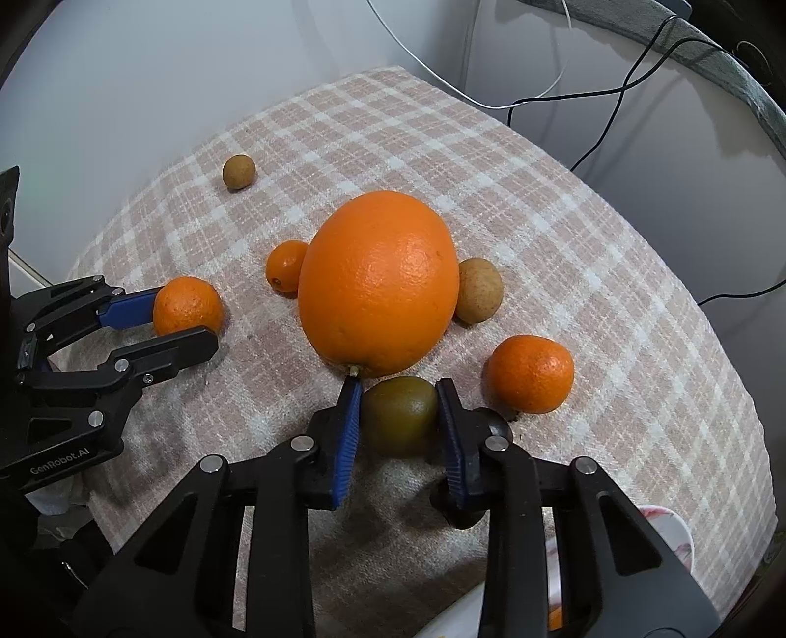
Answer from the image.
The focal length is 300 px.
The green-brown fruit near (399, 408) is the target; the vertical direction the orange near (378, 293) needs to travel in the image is down.
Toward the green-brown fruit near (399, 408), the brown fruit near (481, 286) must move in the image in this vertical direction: down.
